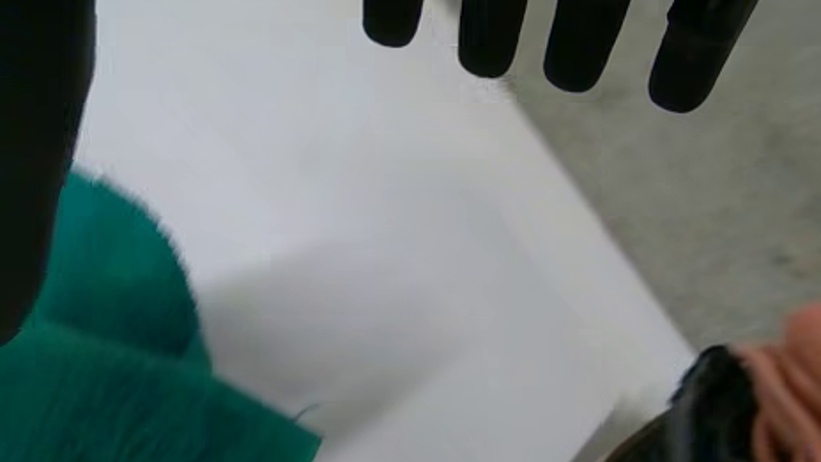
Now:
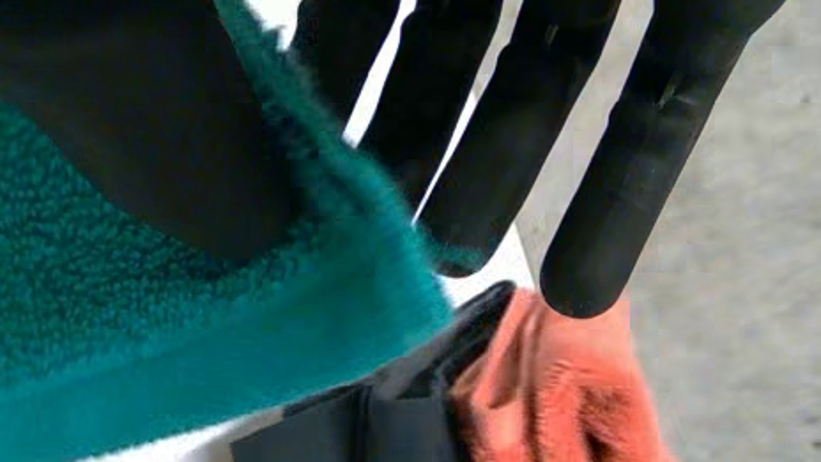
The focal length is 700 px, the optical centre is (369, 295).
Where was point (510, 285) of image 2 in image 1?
[721, 350]
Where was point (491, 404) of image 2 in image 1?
out of view
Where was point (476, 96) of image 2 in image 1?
[572, 186]
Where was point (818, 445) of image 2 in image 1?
out of view
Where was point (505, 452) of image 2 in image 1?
out of view
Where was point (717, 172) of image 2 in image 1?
out of view
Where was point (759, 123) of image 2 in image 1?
out of view
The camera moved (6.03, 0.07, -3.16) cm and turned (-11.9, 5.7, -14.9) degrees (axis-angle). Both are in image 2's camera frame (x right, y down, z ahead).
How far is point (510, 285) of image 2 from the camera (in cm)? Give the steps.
In image 1: (721, 350)
Lens distortion: small
Corrected for the turn = (721, 350) rotated by (11.9, -5.7, 14.9) degrees = (630, 282)
Disparity in x = 630 - 510 = 120 px
Pixels from centre = 630 - 369 = 261 px
Depth = (focal length * move right - pixels from centre * move ahead) / disparity = (700 * 6.03 - 261 * (-3.16)) / 120 = (4221 - (-824.76)) / 120 = 5045.76 / 120 = 42.0 cm
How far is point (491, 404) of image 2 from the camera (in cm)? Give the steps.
In image 1: out of view, so can't triangulate
Estimated depth: about 25.2 cm
